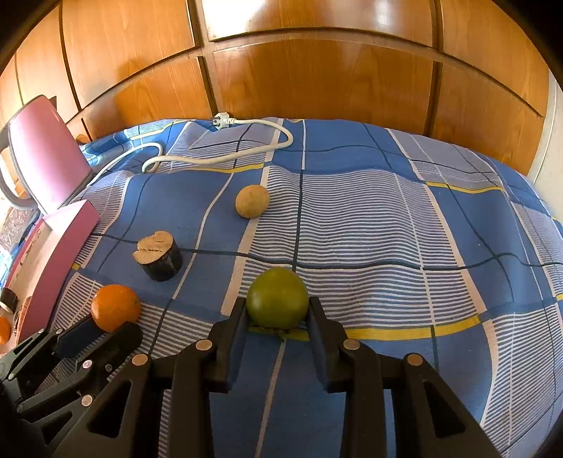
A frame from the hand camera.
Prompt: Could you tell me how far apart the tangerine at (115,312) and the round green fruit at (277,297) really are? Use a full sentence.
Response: Between the tangerine at (115,312) and the round green fruit at (277,297), the distance is 10.5 centimetres.

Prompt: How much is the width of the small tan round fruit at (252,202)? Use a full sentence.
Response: Width-wise, the small tan round fruit at (252,202) comes in at 3.0 centimetres.

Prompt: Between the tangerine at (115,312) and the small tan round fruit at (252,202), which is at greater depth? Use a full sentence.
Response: Of the two, the tangerine at (115,312) and the small tan round fruit at (252,202), the farther is the small tan round fruit.

